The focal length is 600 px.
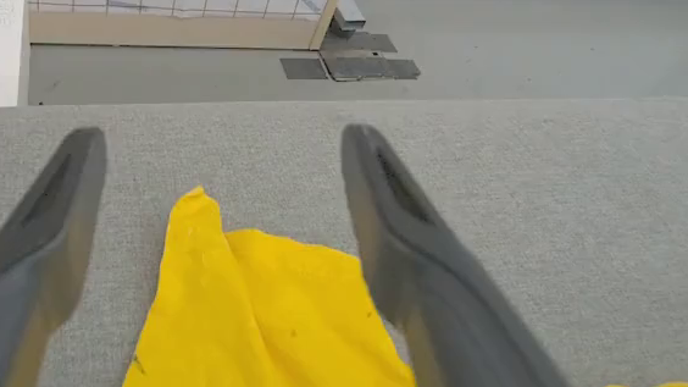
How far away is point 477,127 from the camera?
458mm

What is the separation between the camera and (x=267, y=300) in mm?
297

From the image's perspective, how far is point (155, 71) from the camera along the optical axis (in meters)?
0.892

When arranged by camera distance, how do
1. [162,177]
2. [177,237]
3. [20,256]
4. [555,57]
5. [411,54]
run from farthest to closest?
[555,57]
[411,54]
[162,177]
[177,237]
[20,256]

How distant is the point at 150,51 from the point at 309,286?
72.7cm

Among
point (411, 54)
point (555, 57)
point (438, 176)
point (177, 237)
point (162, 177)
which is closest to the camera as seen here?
point (177, 237)

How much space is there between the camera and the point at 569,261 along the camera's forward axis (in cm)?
39.0

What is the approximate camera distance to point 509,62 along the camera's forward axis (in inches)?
47.80

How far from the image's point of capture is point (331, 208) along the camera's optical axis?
35.5cm

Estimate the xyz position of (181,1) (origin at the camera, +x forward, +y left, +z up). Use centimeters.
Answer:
(85.5, 24.1, 29.1)

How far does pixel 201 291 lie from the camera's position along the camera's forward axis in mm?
291

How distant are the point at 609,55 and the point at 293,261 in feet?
4.028

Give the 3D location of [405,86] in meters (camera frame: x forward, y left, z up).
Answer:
(1.042, -0.102, 0.183)

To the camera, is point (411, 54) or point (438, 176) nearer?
point (438, 176)

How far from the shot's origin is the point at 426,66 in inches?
43.92

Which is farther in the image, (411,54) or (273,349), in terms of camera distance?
(411,54)

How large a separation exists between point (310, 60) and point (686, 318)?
737 mm

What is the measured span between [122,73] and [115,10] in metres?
0.101

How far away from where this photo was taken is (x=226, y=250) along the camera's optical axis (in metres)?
0.305

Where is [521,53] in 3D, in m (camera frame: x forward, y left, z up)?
(1.252, -0.342, 0.280)

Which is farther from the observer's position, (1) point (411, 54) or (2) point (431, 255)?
(1) point (411, 54)

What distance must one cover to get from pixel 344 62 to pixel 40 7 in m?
0.515

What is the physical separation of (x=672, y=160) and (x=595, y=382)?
0.236 meters
